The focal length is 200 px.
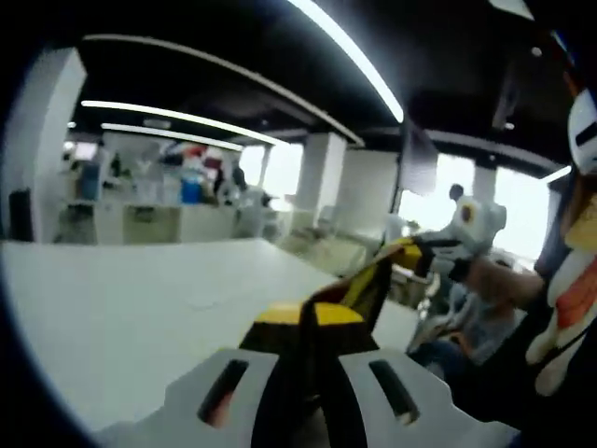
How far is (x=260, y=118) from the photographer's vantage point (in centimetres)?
454.1

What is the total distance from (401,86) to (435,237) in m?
3.12

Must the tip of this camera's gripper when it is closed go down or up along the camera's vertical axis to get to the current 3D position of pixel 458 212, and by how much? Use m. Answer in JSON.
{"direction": "up", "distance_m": 0.060}

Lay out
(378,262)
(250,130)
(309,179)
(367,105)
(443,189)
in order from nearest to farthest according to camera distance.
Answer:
(378,262) → (367,105) → (443,189) → (309,179) → (250,130)

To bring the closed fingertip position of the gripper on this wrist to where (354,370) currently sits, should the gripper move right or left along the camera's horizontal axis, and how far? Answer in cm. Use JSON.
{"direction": "right", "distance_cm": 1.8}

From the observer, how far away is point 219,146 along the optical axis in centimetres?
760.6

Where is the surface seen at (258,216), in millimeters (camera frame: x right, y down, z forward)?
(-606, -34, 2521)

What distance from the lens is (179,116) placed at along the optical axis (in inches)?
150.42

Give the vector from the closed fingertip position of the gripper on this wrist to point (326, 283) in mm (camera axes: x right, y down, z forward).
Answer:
(108, 272, 833)

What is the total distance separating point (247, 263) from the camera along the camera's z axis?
1.00m

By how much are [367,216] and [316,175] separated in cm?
173.0

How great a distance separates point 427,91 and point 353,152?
3232mm

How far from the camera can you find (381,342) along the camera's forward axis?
0.54 metres

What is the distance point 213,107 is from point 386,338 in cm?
501.3

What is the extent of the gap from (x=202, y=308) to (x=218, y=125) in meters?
5.56

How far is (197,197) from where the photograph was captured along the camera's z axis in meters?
2.32

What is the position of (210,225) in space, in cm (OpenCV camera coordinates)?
(-125.4, 8.8, 240.4)

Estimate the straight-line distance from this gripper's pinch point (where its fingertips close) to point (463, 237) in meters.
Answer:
0.25

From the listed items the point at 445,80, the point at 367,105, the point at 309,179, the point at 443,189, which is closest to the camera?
the point at 445,80

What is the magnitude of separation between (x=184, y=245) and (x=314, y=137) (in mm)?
4438

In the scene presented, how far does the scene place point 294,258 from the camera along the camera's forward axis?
1.22m

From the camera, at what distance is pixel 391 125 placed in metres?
3.75

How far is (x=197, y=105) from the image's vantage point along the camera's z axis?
3.55 m

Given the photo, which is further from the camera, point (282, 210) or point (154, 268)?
point (282, 210)

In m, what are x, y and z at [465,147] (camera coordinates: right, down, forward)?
(3.704, -1.657, 3.262)

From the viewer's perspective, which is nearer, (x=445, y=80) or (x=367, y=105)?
(x=445, y=80)

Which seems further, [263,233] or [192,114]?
[192,114]
